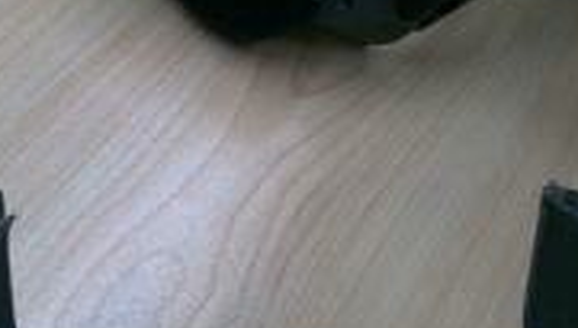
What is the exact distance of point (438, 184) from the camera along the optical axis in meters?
0.164

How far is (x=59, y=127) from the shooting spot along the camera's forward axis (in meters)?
0.147

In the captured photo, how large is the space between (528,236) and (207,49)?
86 millimetres

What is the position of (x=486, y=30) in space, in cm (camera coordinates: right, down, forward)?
(5.2, -3.6, 19.9)

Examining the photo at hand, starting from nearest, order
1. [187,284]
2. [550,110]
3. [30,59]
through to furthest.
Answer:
[187,284]
[30,59]
[550,110]

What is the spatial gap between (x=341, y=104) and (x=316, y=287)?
0.163 feet

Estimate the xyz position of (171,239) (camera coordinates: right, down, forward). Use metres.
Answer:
(-0.024, 0.015, 0.139)

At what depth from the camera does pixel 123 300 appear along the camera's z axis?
5.09 inches

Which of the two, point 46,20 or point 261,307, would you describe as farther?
point 46,20

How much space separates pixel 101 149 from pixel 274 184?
0.126 ft

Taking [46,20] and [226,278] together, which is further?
[46,20]

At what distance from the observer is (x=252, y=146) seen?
0.157m

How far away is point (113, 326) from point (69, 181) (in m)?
0.033

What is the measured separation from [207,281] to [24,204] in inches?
1.59

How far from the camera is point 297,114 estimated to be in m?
0.166

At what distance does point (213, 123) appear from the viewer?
0.158 meters

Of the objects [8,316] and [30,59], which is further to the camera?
[30,59]

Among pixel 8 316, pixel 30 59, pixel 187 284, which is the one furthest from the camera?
pixel 30 59

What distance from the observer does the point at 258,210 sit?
0.148m

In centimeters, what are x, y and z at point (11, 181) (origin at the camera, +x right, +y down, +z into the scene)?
(-5.7, 0.4, 13.7)

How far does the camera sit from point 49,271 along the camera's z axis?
0.422 ft

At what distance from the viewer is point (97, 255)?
5.24 inches

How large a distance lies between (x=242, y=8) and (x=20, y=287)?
83mm
